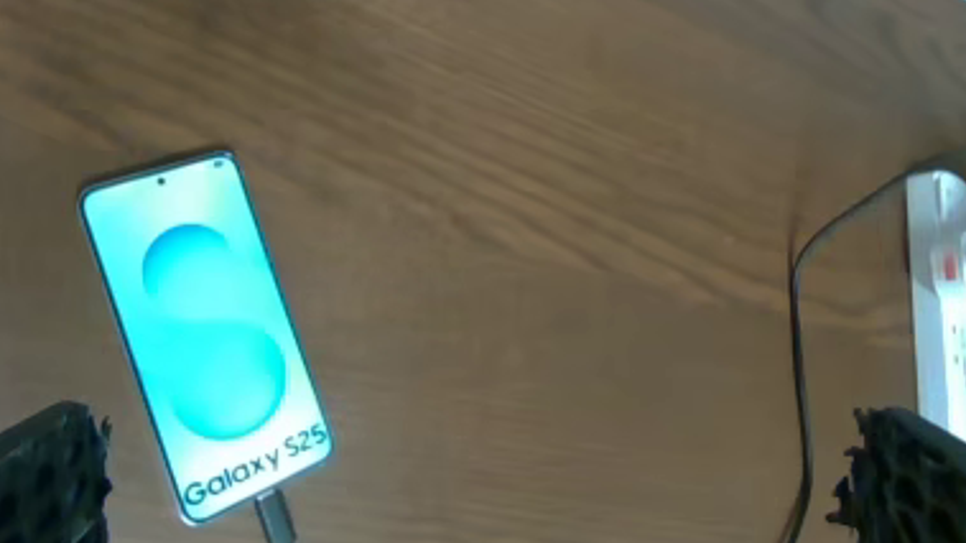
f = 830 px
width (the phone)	6.5 cm
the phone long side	14.7 cm
